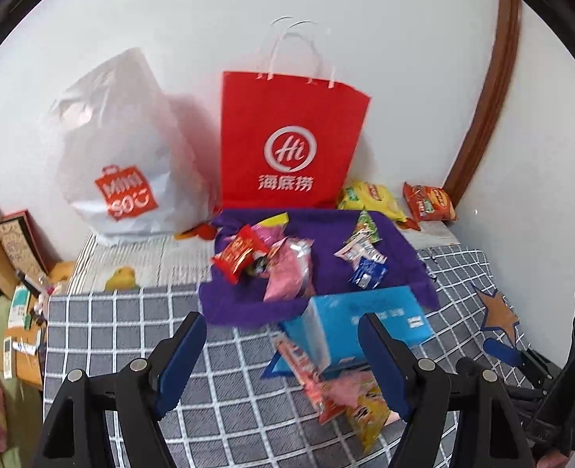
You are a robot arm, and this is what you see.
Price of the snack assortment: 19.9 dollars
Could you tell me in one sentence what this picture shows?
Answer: Two black gripper fingers reach towards a table with a patterned cloth, where snack packets lie in and around a purple and a blue container, with a red shopping bag and a white plastic bag standing behind.
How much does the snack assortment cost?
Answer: 19.9 dollars
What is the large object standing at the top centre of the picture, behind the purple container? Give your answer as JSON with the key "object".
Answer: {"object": "red shopping bag"}
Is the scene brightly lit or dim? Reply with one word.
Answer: Bright
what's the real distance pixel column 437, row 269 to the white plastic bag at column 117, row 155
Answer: 59.7 cm
